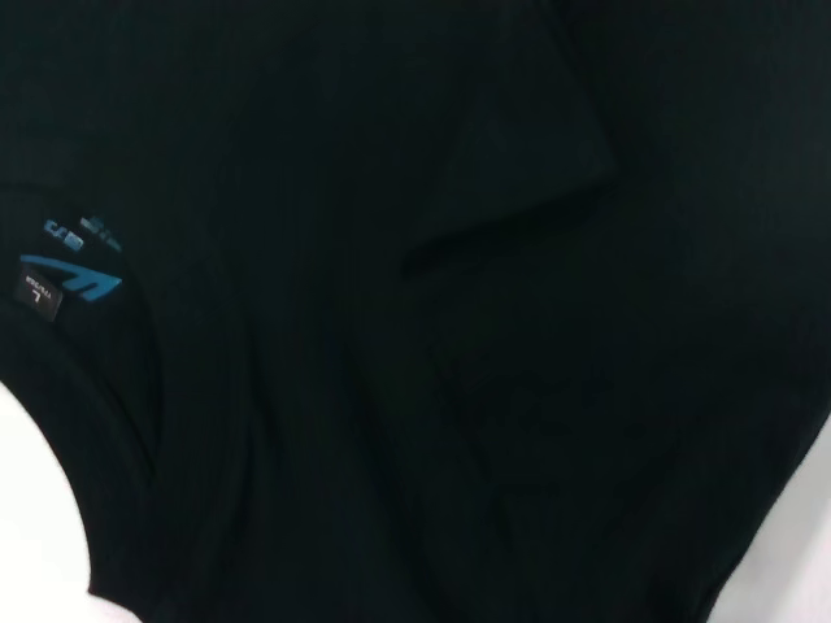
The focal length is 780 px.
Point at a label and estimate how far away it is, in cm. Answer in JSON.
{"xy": [35, 292], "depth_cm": 27.0}
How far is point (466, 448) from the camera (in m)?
0.23
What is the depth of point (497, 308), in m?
0.23
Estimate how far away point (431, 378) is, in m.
0.23
